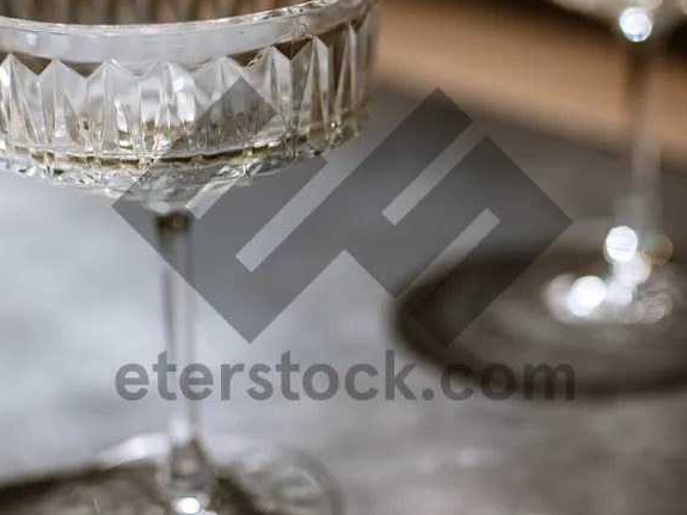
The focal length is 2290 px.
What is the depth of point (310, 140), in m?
0.467
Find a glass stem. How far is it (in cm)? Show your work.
Pixel: (179, 354)
Edge pixels: (173, 210), (188, 512)
Span in the image = sqrt((188 - 173)**2 + (512 - 210)**2) = 302 px
Physical span ~ 6.7 cm
Depth = focal length * physical span / span in the image = 2290 * 6.7 / 302 = 50.8 cm
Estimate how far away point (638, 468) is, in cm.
52.9
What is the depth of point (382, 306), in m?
0.606
